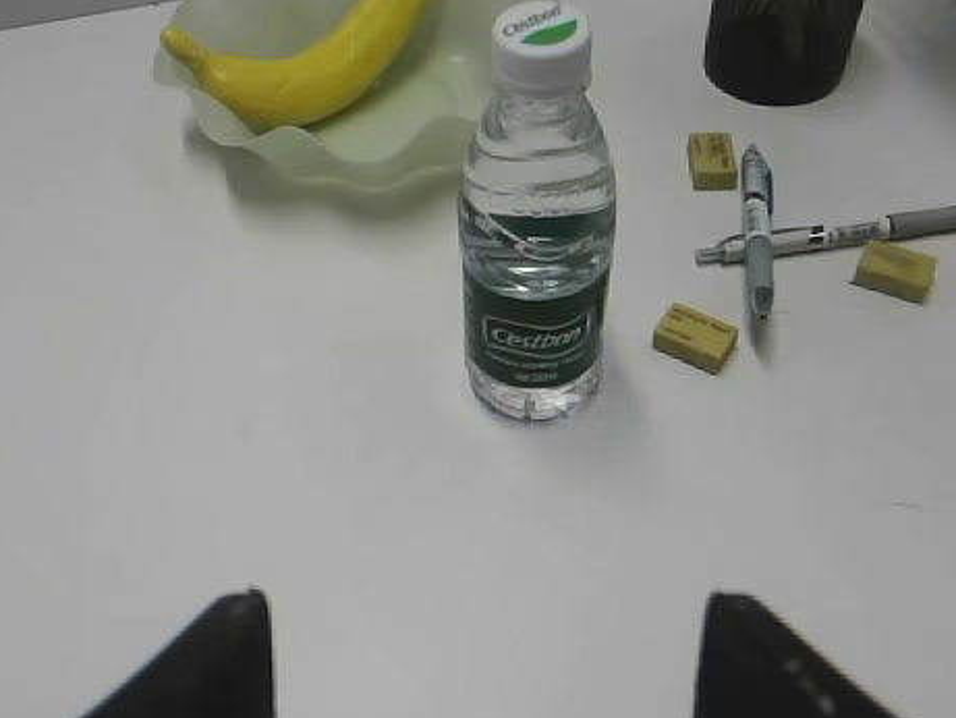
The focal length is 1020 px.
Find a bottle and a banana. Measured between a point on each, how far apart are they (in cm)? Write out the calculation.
Bottle: at (538, 175), depth ~ 34.2 cm
Banana: at (303, 88), depth ~ 54.7 cm
Gap across the image ~ 14.1 cm
Depth gap = 54.7 - 34.2 = 20.5 cm
Total distance = sqrt(gap across the image**2 + depth gap**2) = sqrt(14.1**2 + 20.5**2) = 24.9 cm
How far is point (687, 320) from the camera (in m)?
0.45
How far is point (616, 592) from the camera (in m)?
0.38
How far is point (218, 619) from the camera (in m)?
0.11
